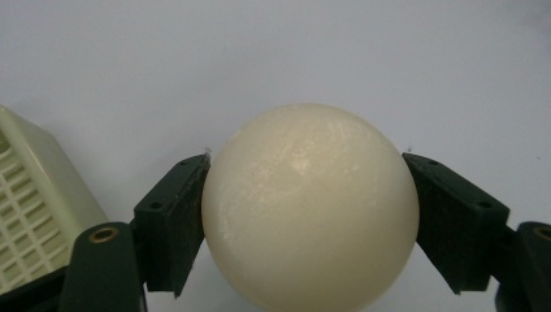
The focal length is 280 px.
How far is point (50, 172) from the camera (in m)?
0.14
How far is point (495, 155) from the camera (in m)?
0.18
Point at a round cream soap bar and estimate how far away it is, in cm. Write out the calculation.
Location: (311, 207)
Edge pixels: (203, 208), (417, 208)
Apparent span = 417 − 203 = 214 px
Physical span ≈ 6.0 cm
Depth = focal length × physical span ÷ apparent span = 280 × 6.0 ÷ 214 = 7.9 cm
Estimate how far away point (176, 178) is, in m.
0.08
